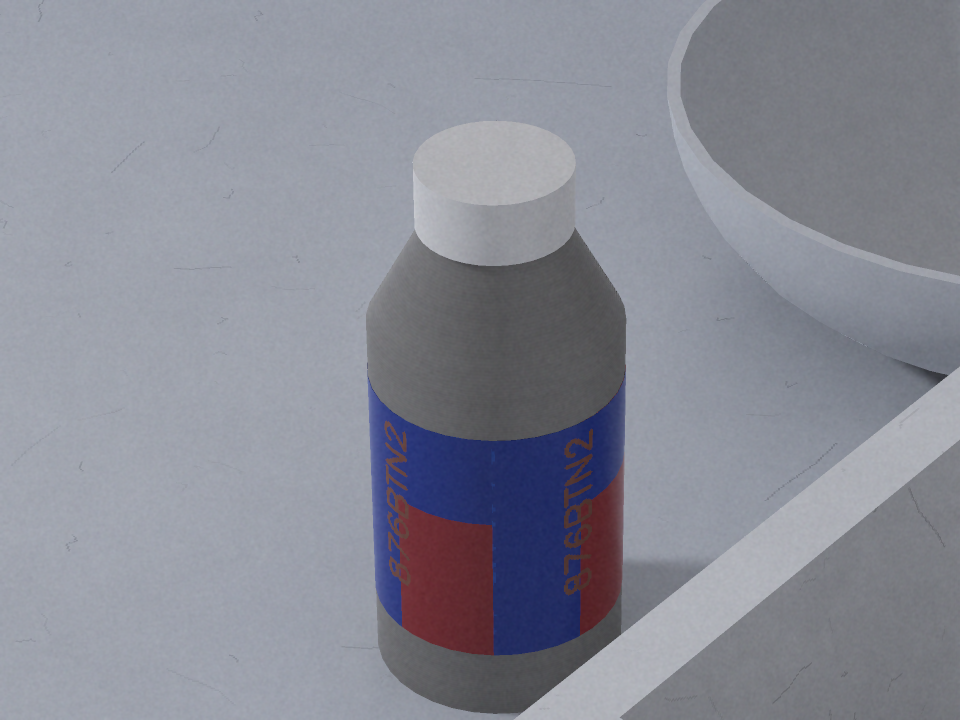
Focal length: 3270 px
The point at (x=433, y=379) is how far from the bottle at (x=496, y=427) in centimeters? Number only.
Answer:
1.5
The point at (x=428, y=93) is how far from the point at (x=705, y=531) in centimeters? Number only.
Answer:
19.6
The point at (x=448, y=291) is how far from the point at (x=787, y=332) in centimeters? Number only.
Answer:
17.1
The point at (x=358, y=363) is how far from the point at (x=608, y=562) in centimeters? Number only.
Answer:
12.5
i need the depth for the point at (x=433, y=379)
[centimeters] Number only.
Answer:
60.3
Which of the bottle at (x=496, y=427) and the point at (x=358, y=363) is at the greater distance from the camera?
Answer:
point at (x=358, y=363)
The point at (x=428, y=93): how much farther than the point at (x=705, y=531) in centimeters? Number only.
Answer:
15.3
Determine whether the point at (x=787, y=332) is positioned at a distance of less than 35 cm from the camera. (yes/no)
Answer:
No.
